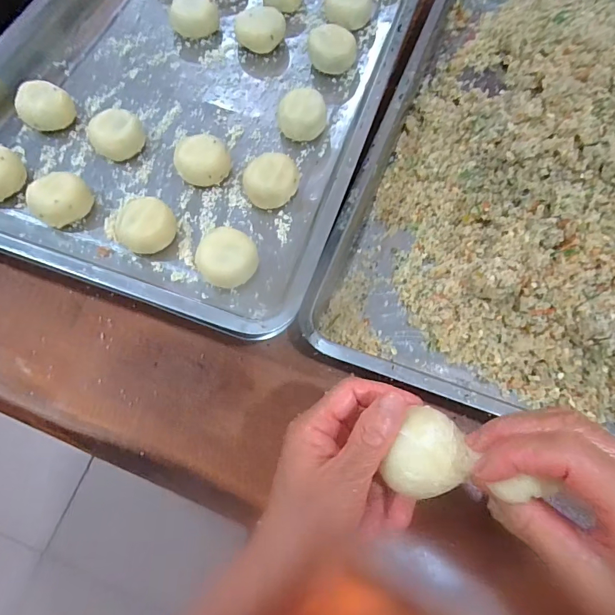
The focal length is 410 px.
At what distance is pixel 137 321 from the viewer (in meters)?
0.396

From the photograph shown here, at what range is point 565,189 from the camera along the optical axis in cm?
37.0

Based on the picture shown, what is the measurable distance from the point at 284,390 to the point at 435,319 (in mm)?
154

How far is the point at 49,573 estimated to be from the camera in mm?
910

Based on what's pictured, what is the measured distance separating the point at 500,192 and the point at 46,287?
45.4cm

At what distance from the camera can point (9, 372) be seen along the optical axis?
38.3cm

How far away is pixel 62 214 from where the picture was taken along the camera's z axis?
37.5cm

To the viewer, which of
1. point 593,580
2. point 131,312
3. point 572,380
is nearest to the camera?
point 593,580

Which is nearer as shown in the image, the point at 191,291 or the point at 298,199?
the point at 191,291

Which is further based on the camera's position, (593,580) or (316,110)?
(316,110)

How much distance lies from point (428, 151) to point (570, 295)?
206mm

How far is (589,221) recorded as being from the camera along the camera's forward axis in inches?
14.02

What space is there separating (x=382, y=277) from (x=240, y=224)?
14.8 centimetres

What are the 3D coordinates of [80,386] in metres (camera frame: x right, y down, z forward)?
(-0.207, 0.072, 0.377)

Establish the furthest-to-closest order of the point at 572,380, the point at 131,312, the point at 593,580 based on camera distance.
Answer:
the point at 131,312
the point at 572,380
the point at 593,580

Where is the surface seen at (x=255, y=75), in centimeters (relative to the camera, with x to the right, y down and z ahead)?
(-5.9, -26.6, 47.3)

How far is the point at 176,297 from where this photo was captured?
0.325m

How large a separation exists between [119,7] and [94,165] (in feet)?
0.796

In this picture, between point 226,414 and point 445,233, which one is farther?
point 445,233

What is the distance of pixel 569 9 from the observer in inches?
20.02

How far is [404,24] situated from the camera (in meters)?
0.430

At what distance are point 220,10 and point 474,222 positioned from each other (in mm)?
410

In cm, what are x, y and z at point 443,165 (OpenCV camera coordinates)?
(14.3, -14.9, 43.3)
